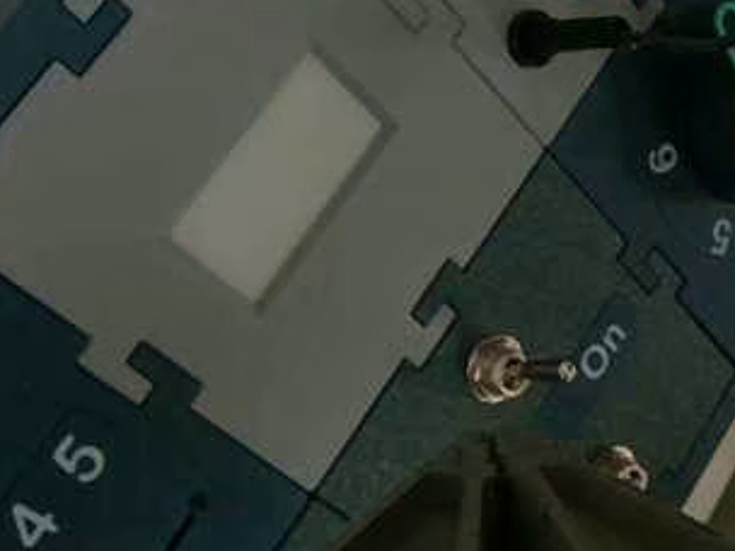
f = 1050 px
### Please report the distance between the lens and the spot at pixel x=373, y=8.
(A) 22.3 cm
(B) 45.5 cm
A

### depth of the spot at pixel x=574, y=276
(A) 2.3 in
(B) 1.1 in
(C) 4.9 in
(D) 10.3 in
D

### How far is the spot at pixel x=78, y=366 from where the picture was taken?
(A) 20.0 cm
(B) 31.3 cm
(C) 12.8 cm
A

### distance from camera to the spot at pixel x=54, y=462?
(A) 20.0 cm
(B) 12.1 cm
A

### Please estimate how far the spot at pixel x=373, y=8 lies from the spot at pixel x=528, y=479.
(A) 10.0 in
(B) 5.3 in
B

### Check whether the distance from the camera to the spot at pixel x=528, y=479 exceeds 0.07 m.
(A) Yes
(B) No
A

